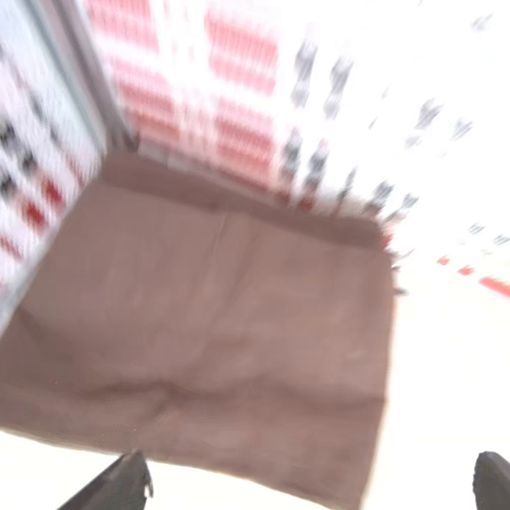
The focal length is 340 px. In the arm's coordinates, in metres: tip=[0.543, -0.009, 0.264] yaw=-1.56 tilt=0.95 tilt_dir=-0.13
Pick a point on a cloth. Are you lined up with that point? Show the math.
Cloth: pixel (194, 342)
Where the gripper would land if lowered straight down: (255, 466)
Error right in the picture ≈ -0.064 m
Error up in the picture ≈ 0.097 m
Picture right, in the arm's axes = (cos(yaw), sin(yaw)) = (cos(-1.56), sin(-1.56)) = (0.011, -1.000)
Picture up, in the arm's axes = (-sin(yaw), cos(yaw)) = (1.000, 0.011)
Move = error right × picture right + error up × picture up = -0.064 × (0.011, -1.000) + 0.097 × (1.000, 0.011) = (0.096, 0.065) m
Goal = tip + move = (0.543, -0.009) + (0.096, 0.065) = (0.639, 0.056) m
Length of the move = √(0.096² + 0.065²) = 0.116 m
Lined up (within 0.02 m)? 0.116 ≥ 0.02, so no
